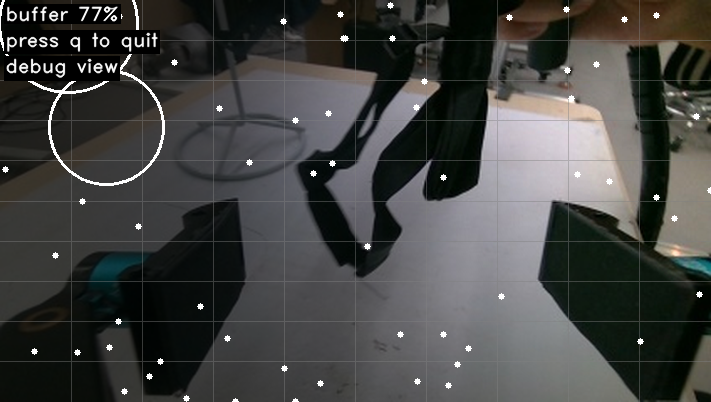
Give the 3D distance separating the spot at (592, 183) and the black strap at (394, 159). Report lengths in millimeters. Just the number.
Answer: 301
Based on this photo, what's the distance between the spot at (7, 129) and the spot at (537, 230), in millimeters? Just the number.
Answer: 2347
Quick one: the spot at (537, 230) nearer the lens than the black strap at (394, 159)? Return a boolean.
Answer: False
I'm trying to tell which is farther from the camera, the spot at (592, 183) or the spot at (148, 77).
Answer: spot at (148, 77)
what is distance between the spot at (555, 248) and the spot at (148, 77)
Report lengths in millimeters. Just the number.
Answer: 2535
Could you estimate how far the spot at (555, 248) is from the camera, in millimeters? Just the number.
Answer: 93
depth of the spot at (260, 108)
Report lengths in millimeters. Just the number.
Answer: 469
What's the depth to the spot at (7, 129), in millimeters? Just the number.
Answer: 1735
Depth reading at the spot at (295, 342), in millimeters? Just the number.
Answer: 217
